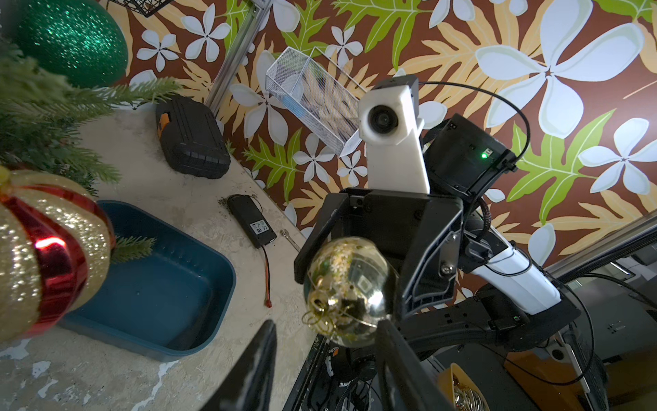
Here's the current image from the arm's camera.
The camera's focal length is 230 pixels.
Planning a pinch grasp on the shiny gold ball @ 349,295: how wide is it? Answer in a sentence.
The true width of the shiny gold ball @ 349,295 is 0.047 m.
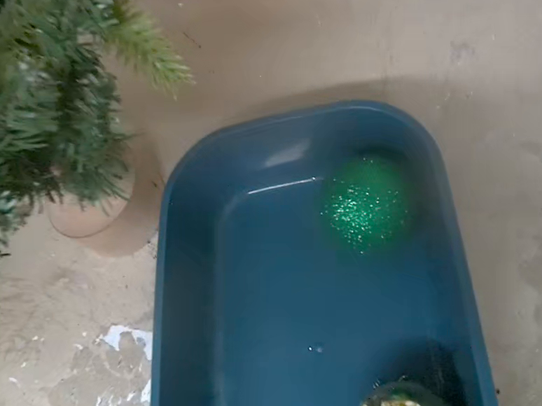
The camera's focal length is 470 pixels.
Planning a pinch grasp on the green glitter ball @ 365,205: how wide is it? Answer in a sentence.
The true width of the green glitter ball @ 365,205 is 0.054 m.
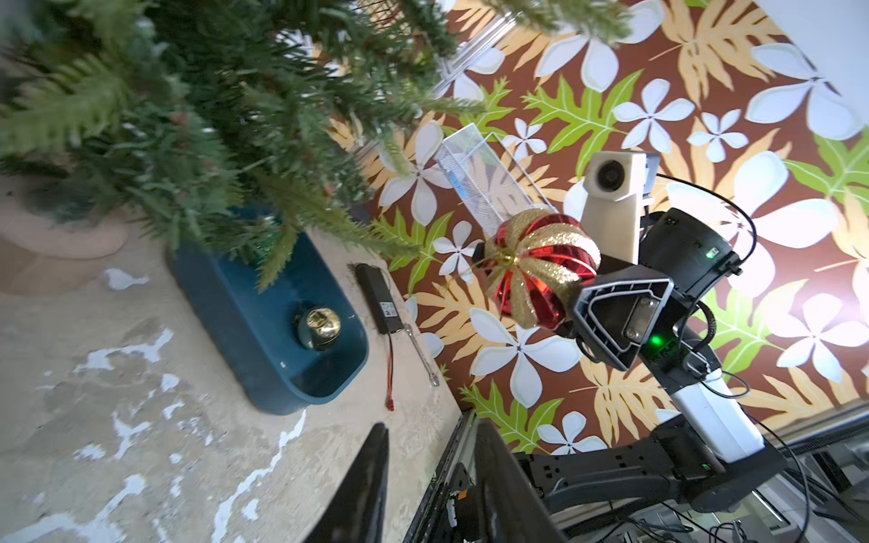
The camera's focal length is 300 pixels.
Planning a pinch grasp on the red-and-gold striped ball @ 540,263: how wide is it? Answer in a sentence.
The true width of the red-and-gold striped ball @ 540,263 is 0.064 m.
